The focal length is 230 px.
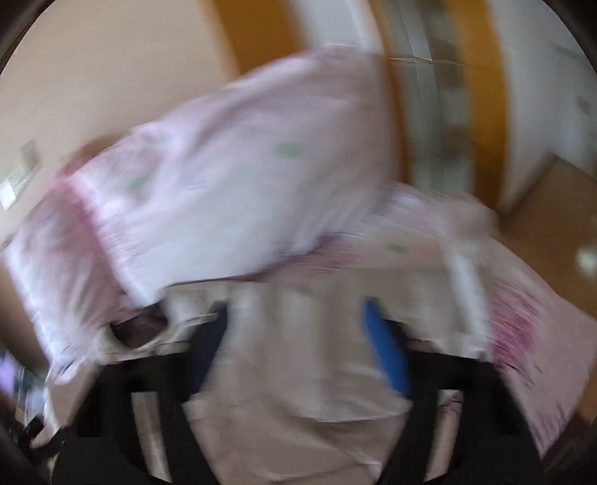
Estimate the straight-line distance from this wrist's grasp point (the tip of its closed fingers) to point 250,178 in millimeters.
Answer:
177

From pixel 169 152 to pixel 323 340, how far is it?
0.28m

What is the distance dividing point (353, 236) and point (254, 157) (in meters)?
0.23

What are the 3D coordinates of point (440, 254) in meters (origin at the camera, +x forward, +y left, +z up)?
(0.334, -0.240, -0.017)

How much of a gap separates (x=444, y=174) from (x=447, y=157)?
0.12 meters

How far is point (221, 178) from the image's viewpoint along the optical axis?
25.0 cm

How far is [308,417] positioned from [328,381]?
0.04m

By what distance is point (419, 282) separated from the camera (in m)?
0.27

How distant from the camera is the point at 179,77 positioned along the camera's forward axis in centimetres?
27.3

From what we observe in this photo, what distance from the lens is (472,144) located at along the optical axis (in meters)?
1.05

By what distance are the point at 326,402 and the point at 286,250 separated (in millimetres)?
204

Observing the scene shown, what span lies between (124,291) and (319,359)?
1.410 feet

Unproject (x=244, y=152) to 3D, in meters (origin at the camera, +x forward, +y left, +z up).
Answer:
(0.241, 0.060, 0.104)

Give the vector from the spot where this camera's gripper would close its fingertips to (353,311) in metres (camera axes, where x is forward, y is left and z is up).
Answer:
(0.123, -0.063, -0.041)

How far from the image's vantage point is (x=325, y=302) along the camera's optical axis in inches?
10.54

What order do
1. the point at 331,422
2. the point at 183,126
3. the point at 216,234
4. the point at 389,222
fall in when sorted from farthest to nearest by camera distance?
the point at 389,222, the point at 216,234, the point at 183,126, the point at 331,422

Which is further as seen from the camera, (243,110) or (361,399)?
(243,110)

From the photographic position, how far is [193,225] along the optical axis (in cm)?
27.5

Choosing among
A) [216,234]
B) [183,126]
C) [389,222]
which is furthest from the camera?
[389,222]

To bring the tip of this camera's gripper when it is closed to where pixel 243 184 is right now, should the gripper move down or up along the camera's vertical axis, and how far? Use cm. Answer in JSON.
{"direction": "up", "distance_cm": 10.5}

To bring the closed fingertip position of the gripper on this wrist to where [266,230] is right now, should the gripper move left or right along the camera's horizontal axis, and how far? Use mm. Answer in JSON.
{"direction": "left", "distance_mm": 41}

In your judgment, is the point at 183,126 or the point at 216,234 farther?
the point at 216,234

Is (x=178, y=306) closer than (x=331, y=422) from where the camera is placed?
No

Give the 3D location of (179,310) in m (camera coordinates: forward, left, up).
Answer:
(0.321, 0.188, -0.106)

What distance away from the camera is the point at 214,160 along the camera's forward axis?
24.0 centimetres

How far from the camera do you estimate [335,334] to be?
23.3 cm

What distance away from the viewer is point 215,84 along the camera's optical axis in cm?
30.6
